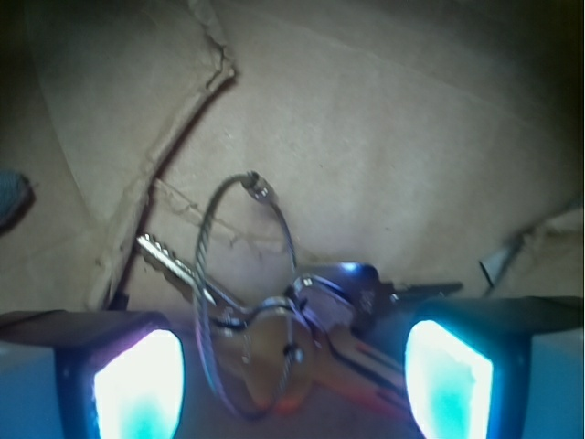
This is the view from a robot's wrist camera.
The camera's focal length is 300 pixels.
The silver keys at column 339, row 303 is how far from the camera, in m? about 0.082 meters
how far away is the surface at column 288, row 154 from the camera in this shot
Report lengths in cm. about 8.4 centimeters
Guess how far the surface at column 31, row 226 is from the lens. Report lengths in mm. about 80 millimeters
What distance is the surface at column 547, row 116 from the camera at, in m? about 0.081 meters
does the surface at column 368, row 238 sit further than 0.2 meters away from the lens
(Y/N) N
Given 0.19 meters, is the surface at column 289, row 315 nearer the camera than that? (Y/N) Y
